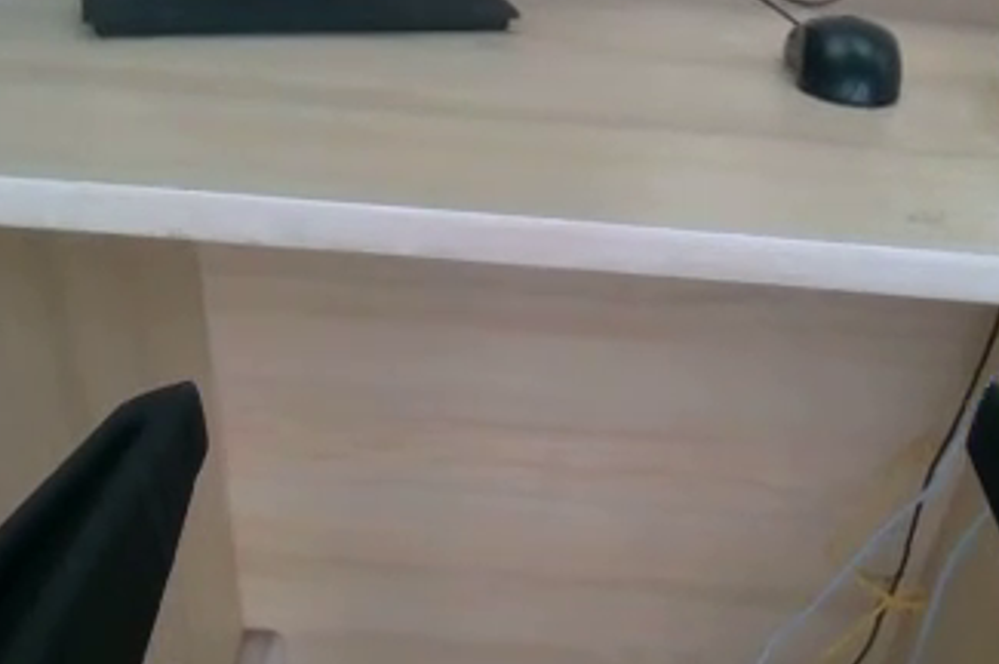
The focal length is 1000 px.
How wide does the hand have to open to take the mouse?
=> 0.054 m
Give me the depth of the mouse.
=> 0.480 m
